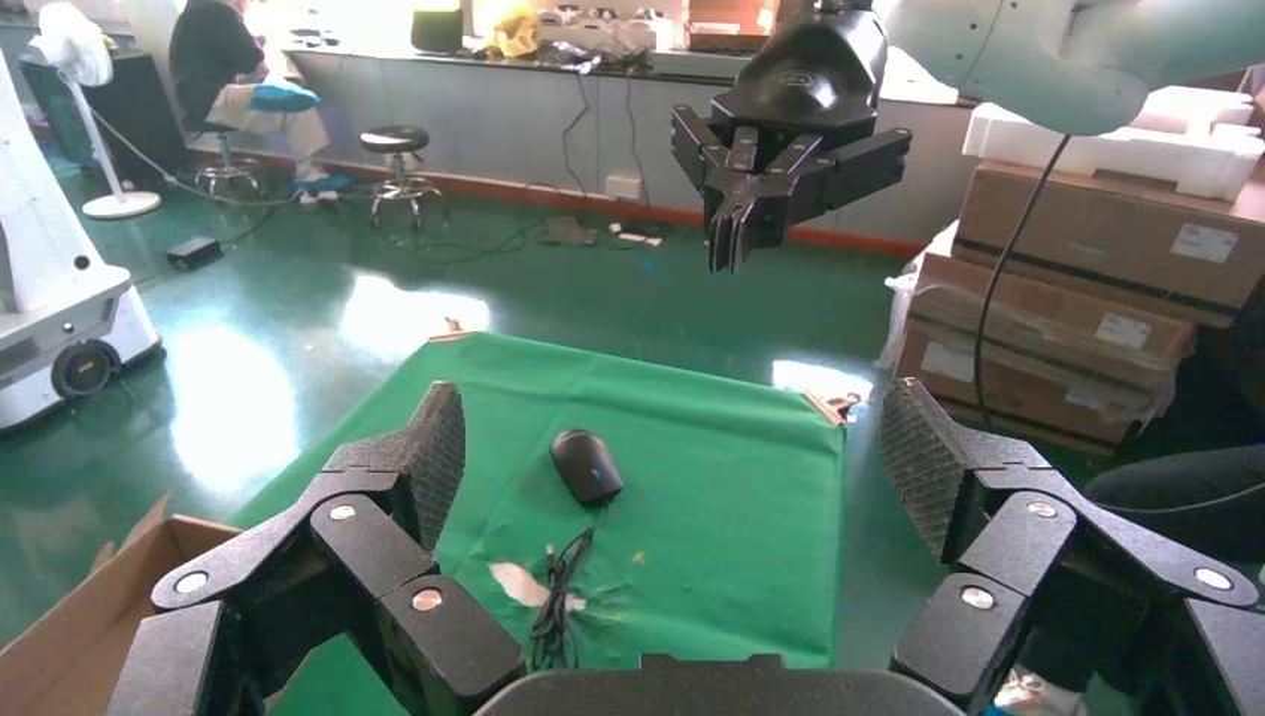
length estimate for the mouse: 91mm
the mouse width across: 57mm
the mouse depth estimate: 666mm
